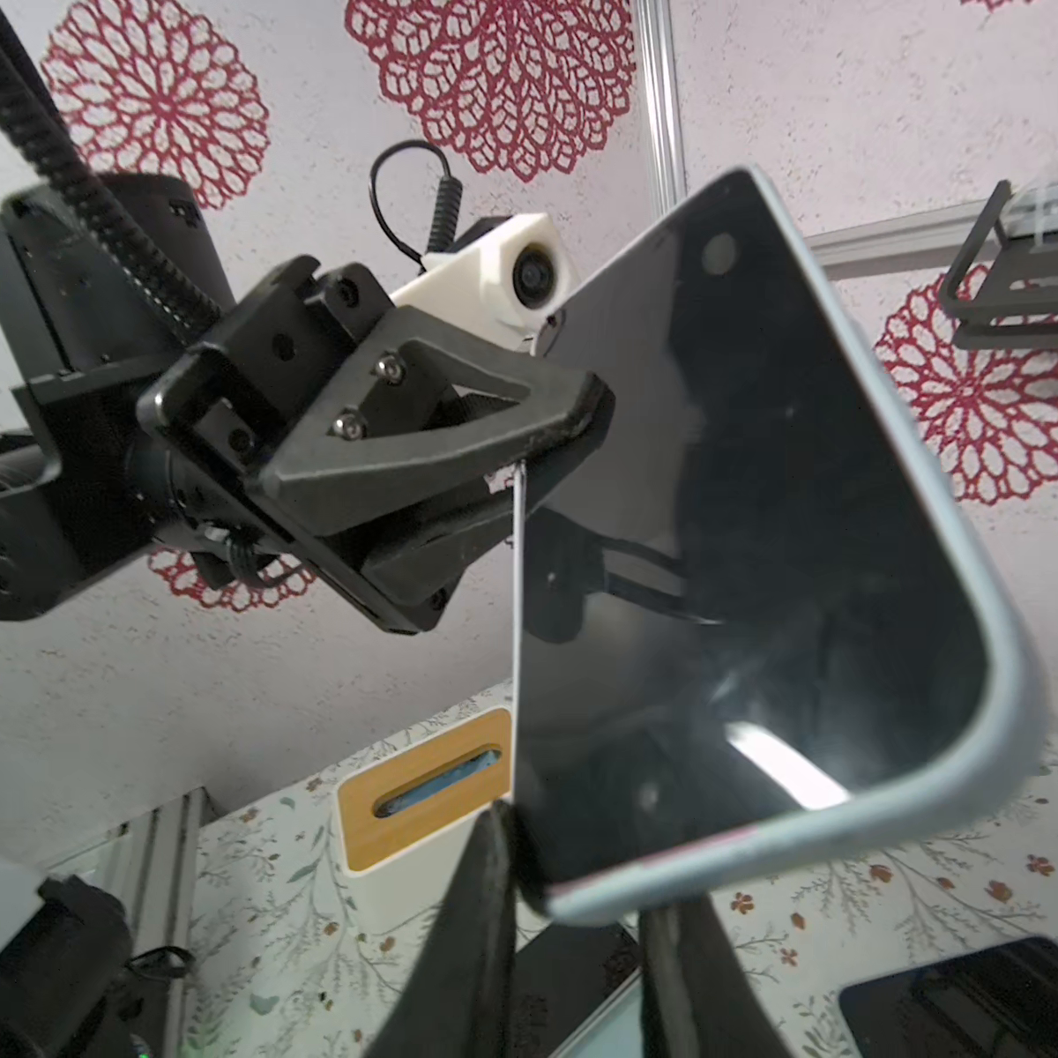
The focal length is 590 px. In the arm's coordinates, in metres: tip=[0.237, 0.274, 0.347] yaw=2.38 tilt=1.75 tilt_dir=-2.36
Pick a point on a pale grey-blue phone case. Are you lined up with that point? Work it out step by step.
Pale grey-blue phone case: pixel (958, 566)
Spot straight below the gripper: (585, 855)
Error right in the picture ≈ 0.054 m
Error up in the picture ≈ -0.008 m, ignoring height (the point only appears above the landing spot because of the viewpoint)
Picture right, in the arm's axes = (cos(yaw), sin(yaw)) = (cos(2.38), sin(2.38)) = (-0.724, 0.690)
Picture up, in the arm's axes = (-sin(yaw), cos(yaw)) = (-0.690, -0.724)
Move = error right × picture right + error up × picture up = 0.054 × (-0.724, 0.690) + (-0.008) × (-0.690, -0.724) = (-0.034, 0.043) m
Goal = tip + move = (0.237, 0.274) + (-0.034, 0.043) = (0.203, 0.317) m
Length of the move = √((-0.034)² + 0.043²) = 0.055 m
Lined up (within 0.02 m)? 0.055 ≥ 0.02, so no
